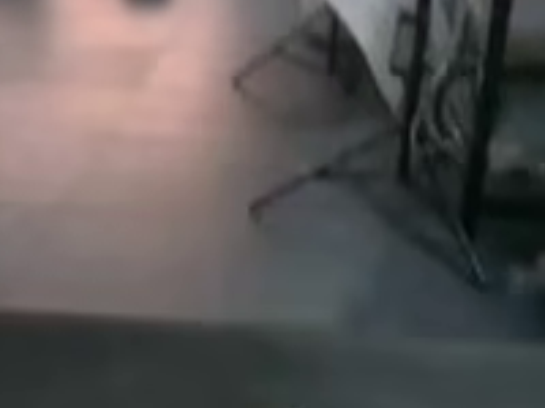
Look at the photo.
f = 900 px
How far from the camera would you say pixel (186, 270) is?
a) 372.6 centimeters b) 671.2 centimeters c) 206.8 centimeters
c
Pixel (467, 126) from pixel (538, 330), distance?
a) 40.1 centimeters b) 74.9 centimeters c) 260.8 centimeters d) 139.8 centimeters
b
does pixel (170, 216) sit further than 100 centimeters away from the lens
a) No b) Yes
b
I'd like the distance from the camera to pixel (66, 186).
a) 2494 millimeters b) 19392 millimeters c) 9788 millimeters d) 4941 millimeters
a
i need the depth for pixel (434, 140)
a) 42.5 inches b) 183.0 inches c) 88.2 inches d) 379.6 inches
c
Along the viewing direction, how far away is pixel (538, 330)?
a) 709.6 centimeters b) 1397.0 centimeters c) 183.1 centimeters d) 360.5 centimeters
c
